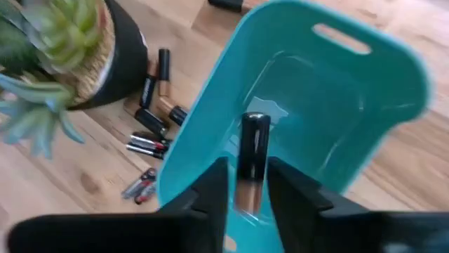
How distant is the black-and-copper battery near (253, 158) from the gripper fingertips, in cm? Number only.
0.8
